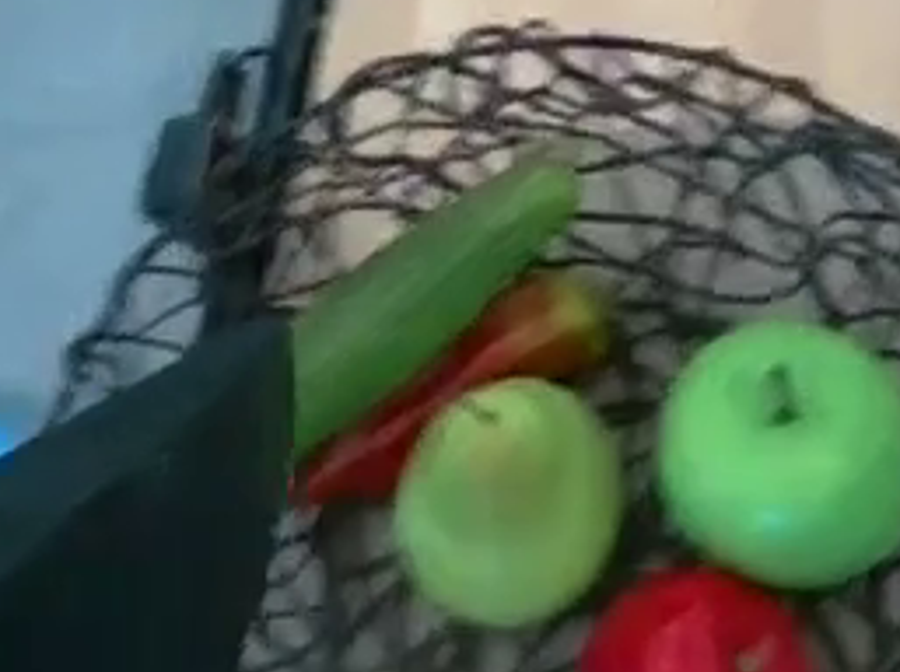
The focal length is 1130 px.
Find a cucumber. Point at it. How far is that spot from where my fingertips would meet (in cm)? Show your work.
Where the fingertips would meet: at (678, 367), depth ~ 10.9 cm
Cucumber: at (400, 306), depth ~ 38.4 cm
Ahead = object depth - fingertip depth = 38.4 - 10.9 = 27.5 cm
Right of the fingertips ~ -6.7 cm
Down from the fingertips ~ 2.6 cm
Straight-line distance = sqrt(ahead**2 + right**2 + down**2) = sqrt(27.5**2 + (-6.7)**2 + 2.6**2) = 28.4 cm
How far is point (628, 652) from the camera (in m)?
0.307
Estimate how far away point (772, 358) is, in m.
0.331
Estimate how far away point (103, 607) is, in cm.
7.0
